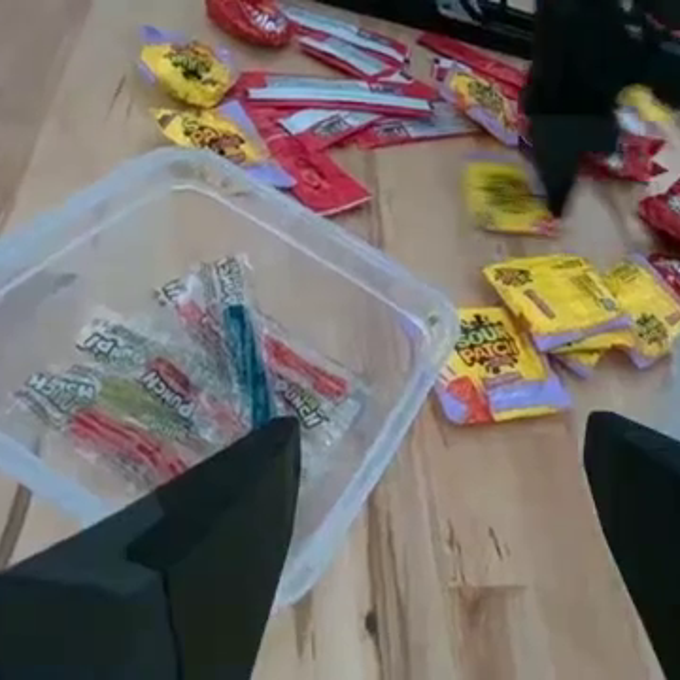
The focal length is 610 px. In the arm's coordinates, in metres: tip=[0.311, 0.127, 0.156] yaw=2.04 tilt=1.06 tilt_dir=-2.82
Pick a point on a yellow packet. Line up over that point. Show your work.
Yellow packet: pixel (501, 199)
Spot straight below the gripper: (307, 657)
Offset right in the image ≈ 0.120 m
Offset up in the image ≈ 0.330 m
Image right, in the arm's axes = (cos(yaw), sin(yaw)) = (cos(2.04), sin(2.04)) = (-0.452, 0.892)
Image up, in the arm's axes = (-sin(yaw), cos(yaw)) = (-0.892, -0.452)
Move = offset right × image right + offset up × image up = 0.120 × (-0.452, 0.892) + 0.330 × (-0.892, -0.452) = (-0.349, -0.042) m
Target = tip + move = (0.311, 0.127) + (-0.349, -0.042) = (-0.038, 0.085) m
Distance to move = √((-0.349)² + (-0.042)²) = 0.352 m
Lined up already (within 0.02 m)? 0.352 ≥ 0.02, so no
